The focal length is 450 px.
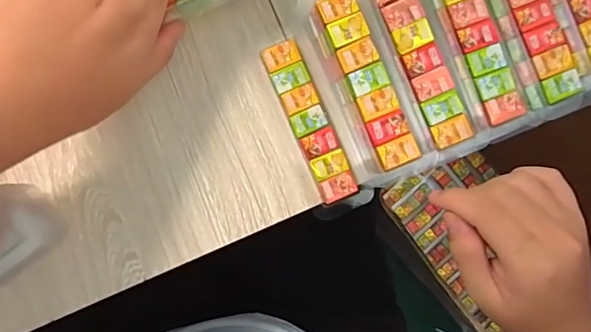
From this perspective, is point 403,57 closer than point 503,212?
No

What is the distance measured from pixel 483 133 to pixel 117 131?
0.259 meters

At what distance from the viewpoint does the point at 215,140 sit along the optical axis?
0.334m

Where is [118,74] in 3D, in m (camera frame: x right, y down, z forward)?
(-0.106, -0.055, 0.271)

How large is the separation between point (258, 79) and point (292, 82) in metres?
0.027

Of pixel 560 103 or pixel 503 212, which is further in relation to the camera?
pixel 560 103

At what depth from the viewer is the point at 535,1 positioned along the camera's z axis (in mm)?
308

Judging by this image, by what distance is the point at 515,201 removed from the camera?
27.8 cm

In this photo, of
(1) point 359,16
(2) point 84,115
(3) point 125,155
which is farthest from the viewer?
(3) point 125,155

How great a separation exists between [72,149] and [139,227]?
7.5cm

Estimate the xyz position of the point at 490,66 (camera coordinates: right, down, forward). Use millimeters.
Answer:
(131, -67, 304)

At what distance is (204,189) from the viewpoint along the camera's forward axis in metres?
0.333

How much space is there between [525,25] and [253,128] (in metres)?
0.202

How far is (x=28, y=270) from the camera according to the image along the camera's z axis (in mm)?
323

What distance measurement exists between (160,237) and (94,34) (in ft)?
0.482

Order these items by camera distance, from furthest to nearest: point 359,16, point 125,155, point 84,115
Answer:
point 125,155 > point 359,16 > point 84,115

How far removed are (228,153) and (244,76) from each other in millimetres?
58

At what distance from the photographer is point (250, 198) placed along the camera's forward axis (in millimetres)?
334

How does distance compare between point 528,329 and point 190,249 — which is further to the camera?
point 190,249

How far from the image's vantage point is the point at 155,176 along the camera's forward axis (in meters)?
0.331

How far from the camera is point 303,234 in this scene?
1.898ft

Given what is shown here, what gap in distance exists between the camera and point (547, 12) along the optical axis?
30.8 centimetres

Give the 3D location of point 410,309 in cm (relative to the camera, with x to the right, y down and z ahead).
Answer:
(28.2, 35.0, 110.6)
